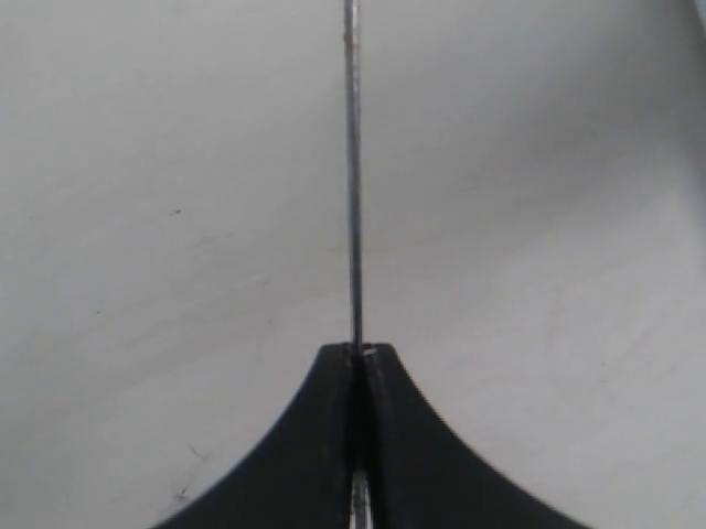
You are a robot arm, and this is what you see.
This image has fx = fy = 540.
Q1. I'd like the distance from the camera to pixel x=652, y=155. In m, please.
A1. 0.214 m

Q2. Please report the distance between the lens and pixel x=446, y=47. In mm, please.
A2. 215 mm

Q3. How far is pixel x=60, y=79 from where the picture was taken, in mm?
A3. 229 mm

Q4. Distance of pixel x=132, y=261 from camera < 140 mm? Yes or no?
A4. no

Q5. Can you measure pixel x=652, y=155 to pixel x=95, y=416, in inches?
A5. 10.3 in

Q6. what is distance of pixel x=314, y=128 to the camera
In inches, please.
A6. 8.8 in

